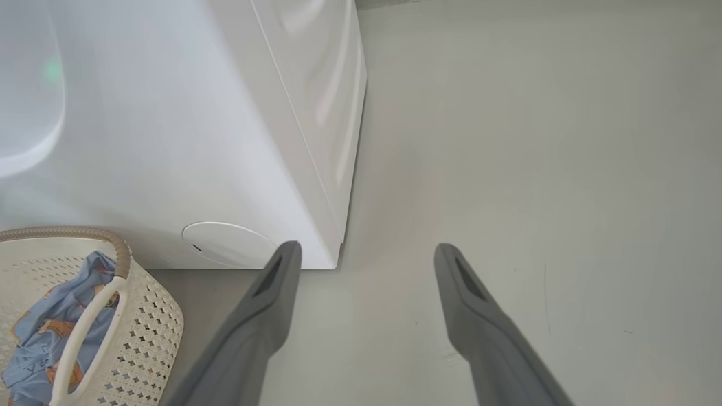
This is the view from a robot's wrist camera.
- nearer of the spot at pixel <432, 3> and the spot at pixel <471, 240>: the spot at pixel <471, 240>
- proximity winner the spot at pixel <345, 224> vs the spot at pixel <50, 142>: the spot at pixel <50, 142>
- closest to lens, the spot at pixel <530, 33> or the spot at pixel <42, 194>: the spot at pixel <42, 194>
- depth to the spot at pixel <539, 141>: 481 millimetres
- dist the spot at pixel <345, 224> to the spot at pixel <432, 3>: 674 millimetres
- the spot at pixel <539, 141> → the spot at pixel <42, 194> length: 588 millimetres
